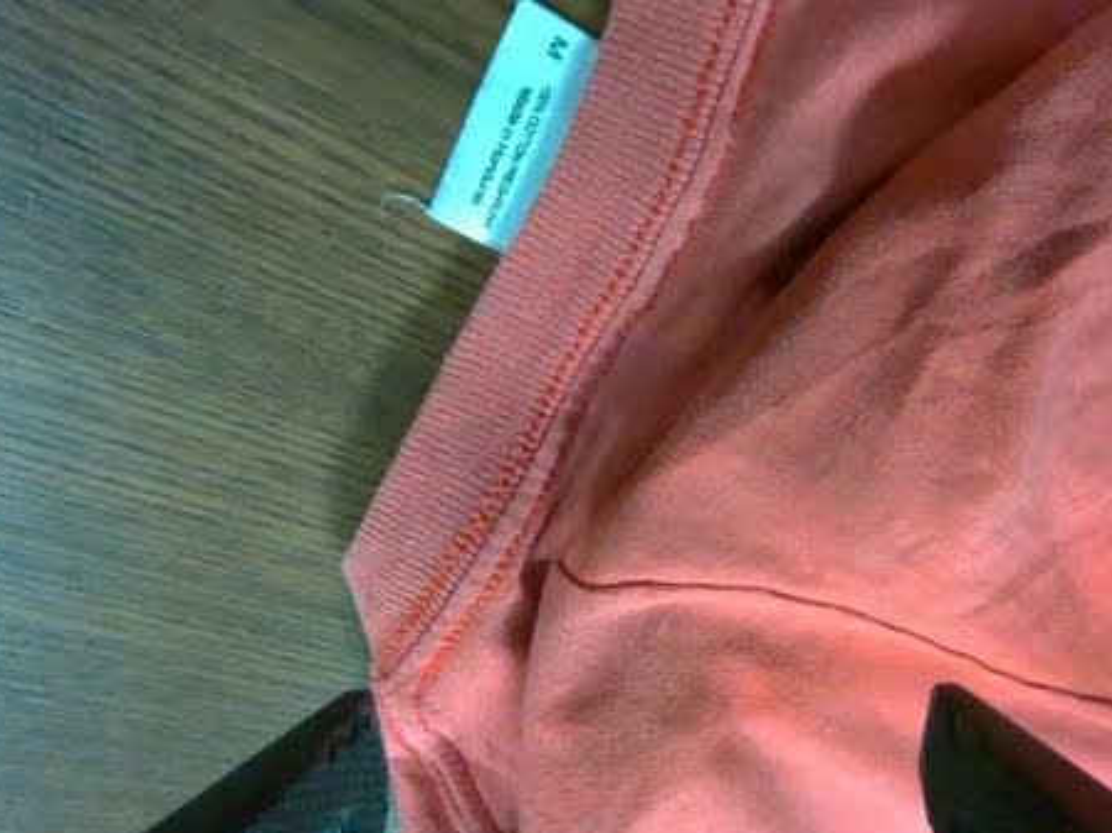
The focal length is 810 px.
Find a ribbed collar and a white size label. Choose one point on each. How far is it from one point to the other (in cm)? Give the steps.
Ribbed collar: at (534, 394), depth ≈ 13.4 cm
White size label: at (515, 122), depth ≈ 12.2 cm
Difference in the image plane ≈ 4.1 cm
Depth difference = 13.4 - 12.2 = 1.2 cm
Distance = √(difference in the image plane² + depth difference²) = √(4.1² + 1.2²) = 4.3 cm
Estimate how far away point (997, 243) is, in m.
0.131
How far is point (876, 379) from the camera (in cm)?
13.7
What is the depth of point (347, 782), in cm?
8.4
